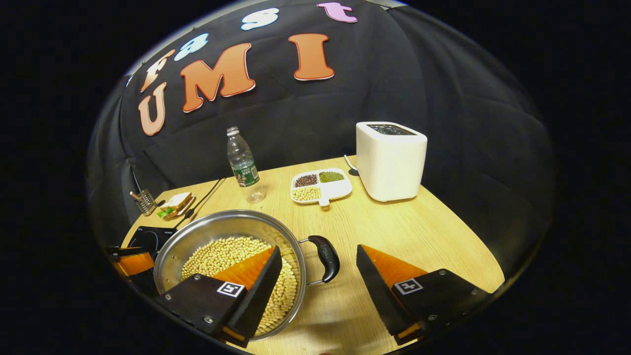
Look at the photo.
Question: Who is nearer to the camera, the light wooden table at pixel <419, 236> or pixel <276, 201>?
Answer: the light wooden table at pixel <419, 236>

Question: What's the camera depth reading for the white box-shaped toaster at pixel <391, 160>?
Answer: 261 mm

Question: How much more distant than pixel <395, 281> is pixel <225, 99>?
Answer: 401 mm

